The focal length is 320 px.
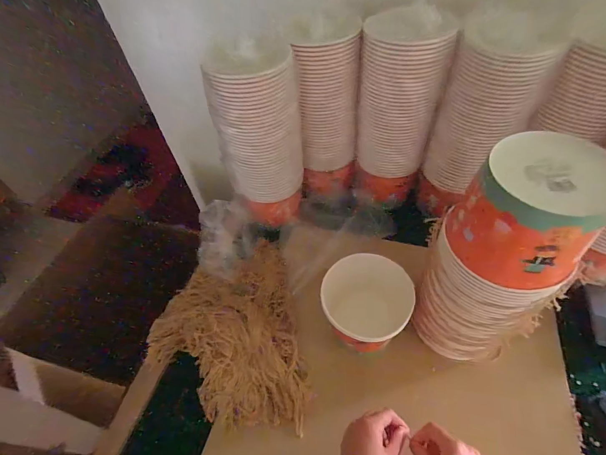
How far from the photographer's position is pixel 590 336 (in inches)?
23.67

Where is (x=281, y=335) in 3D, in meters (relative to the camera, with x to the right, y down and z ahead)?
(-0.043, 0.219, 0.648)

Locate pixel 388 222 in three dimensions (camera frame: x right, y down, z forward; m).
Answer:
(0.203, -0.011, 0.755)

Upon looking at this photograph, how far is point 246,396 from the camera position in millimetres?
603

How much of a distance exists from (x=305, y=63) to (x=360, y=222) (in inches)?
14.34

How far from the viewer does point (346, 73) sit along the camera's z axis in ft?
2.118

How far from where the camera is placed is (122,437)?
584 millimetres

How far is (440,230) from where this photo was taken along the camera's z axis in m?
0.479

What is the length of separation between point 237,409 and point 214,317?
0.179 metres

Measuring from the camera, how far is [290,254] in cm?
77.4

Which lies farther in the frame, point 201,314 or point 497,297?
point 201,314

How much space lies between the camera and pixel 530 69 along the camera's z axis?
1.805ft

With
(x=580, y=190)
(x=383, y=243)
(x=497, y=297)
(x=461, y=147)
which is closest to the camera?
(x=580, y=190)

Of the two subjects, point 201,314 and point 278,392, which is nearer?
point 278,392

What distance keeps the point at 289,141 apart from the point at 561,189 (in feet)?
1.576

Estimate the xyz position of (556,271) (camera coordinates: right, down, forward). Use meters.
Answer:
(0.293, 0.051, 0.369)

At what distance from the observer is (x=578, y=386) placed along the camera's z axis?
22.89 inches

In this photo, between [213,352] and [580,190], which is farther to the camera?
[213,352]

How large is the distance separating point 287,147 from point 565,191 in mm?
492

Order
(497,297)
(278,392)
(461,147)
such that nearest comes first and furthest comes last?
(497,297)
(278,392)
(461,147)

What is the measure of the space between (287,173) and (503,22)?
492mm

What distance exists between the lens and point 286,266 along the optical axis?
2.474 feet

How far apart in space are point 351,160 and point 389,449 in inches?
23.12
